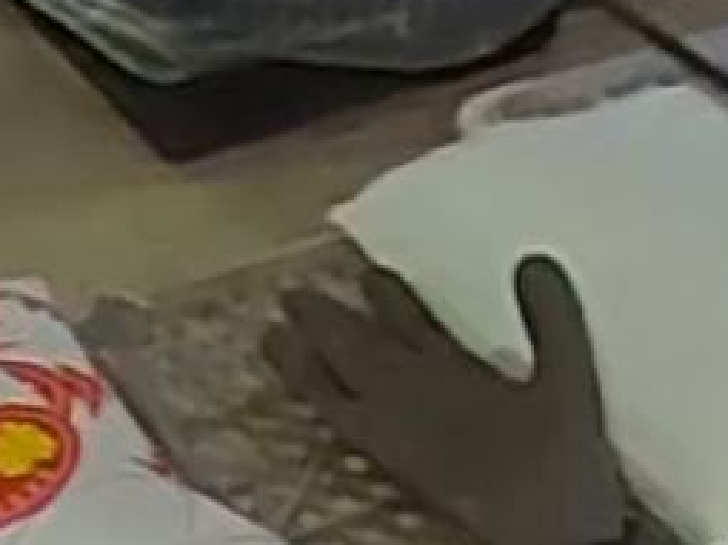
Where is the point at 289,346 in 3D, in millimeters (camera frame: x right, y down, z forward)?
(-31, 31, 916)

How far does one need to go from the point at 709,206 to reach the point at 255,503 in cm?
28.6

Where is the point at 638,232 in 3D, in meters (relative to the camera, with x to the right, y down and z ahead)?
(0.125, -0.018, 1.015)

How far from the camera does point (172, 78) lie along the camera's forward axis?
1.447m

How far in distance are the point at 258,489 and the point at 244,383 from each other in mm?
58

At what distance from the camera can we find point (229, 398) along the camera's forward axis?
923 millimetres

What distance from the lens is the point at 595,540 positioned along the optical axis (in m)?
0.865

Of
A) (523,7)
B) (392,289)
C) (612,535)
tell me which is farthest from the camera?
(523,7)

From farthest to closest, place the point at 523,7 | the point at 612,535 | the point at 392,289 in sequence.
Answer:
the point at 523,7 → the point at 392,289 → the point at 612,535

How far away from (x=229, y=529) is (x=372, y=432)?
7.6cm

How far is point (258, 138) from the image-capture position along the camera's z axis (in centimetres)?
146.7

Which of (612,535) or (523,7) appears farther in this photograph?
(523,7)

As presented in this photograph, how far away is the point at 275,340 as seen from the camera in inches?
36.11

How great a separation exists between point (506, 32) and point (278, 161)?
0.627 ft

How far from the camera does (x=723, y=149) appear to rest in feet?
3.565

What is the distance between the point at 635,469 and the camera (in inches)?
35.28

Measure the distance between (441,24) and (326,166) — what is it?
12.9 cm

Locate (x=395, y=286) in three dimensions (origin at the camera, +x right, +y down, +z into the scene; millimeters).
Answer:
(14, 6, 964)

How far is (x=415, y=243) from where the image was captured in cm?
97.0

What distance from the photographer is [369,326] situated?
0.935m

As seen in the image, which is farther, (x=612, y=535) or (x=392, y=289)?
(x=392, y=289)

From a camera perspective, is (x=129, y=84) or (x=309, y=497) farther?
(x=129, y=84)

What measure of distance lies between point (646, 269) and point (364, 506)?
185mm
